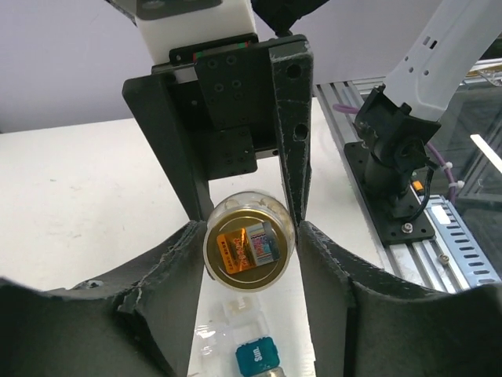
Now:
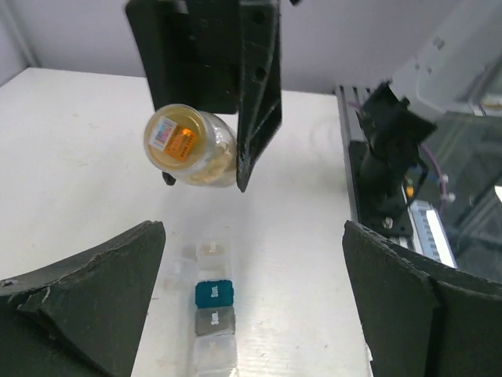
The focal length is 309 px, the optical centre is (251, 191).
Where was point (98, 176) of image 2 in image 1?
[96, 246]
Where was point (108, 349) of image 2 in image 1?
on the gripper
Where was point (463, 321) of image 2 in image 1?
on the gripper
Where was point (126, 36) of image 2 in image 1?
[86, 81]
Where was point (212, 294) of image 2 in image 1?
[256, 358]
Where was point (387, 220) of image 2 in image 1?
[406, 225]
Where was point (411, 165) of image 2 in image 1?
[420, 167]
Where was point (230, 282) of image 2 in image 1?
[270, 338]
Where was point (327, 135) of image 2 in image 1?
[320, 143]
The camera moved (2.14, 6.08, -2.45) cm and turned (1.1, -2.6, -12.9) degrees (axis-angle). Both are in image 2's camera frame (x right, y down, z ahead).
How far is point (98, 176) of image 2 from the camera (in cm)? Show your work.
Match in image 1: (96, 246)
Lens distortion: small
Corrected for the turn = (96, 246) rotated by (-1.1, 2.6, 12.9) degrees = (104, 217)
Disparity in y = 217 − 176 = 41 px
Pixels from centre = 217 − 191 = 26 px
Depth = (focal length × move down − pixels from centre × move ahead) ÷ disparity = (309 × 6.08 − 26 × (-2.45)) ÷ 41 = (1878.72 − (-63.7)) ÷ 41 = 1942.42 ÷ 41 = 47.4 cm
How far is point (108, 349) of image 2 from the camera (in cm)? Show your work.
Match in image 1: it moves with the camera, so can't triangulate
Depth by eye ≈ 9.5 cm
